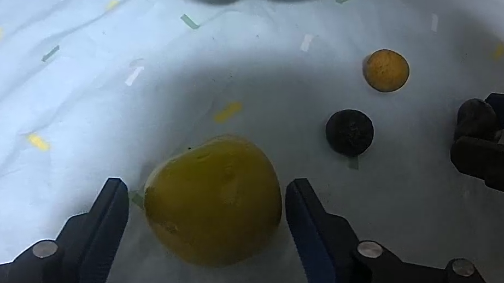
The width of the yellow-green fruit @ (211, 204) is 4 centimetres.
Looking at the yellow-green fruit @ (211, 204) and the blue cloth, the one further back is the blue cloth.
